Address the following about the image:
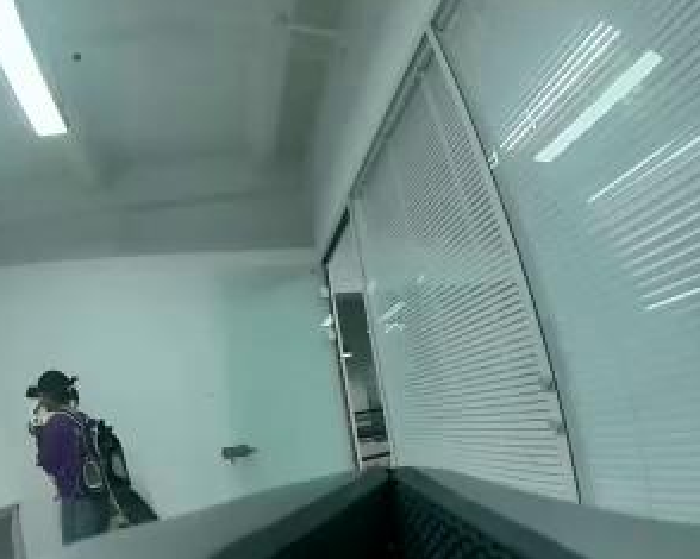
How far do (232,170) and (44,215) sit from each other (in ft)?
5.252

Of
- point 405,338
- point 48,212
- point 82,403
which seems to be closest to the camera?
point 405,338

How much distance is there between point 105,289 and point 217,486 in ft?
5.150

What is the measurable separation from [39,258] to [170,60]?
69.28 inches

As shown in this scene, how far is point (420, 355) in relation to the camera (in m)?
1.373

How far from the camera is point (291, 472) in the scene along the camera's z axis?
2.241 meters

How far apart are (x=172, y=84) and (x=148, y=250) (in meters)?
1.216

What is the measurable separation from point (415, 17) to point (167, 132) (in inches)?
83.79

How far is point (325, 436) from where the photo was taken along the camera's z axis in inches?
93.44

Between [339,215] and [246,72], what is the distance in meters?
1.160

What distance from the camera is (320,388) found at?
2.477 m

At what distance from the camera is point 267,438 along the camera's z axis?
2.280m

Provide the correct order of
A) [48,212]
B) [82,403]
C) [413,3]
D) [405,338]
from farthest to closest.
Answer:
[48,212] > [82,403] > [405,338] > [413,3]

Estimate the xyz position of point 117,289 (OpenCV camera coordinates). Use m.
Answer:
(-1.667, 0.069, 2.355)

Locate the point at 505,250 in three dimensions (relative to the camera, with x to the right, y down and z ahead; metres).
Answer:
(0.398, -0.073, 0.866)

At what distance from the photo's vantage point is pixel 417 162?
1.280 m

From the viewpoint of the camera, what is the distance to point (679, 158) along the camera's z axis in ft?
1.438

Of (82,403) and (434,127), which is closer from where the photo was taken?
(434,127)

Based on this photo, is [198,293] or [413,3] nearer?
[413,3]

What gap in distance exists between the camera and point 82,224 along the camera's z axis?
246.3cm

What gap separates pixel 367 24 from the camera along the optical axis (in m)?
1.512

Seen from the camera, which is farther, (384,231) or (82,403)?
(82,403)

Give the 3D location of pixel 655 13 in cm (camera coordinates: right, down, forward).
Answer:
(52.2, -46.7, 41.1)
